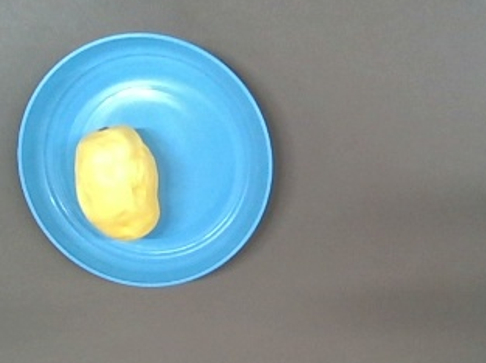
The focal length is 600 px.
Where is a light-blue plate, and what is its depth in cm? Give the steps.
Location: (152, 82)
Endpoints: (19, 160), (272, 160)
Size in pixels = 272 − 19 = 253 px
Real size ≈ 20.0 cm
Distance from the camera = focal length × real size / size in pixels = 600 × 20.0 / 253 = 47.4 cm
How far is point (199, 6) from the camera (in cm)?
46.1
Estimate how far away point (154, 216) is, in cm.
46.9
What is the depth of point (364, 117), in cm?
48.0
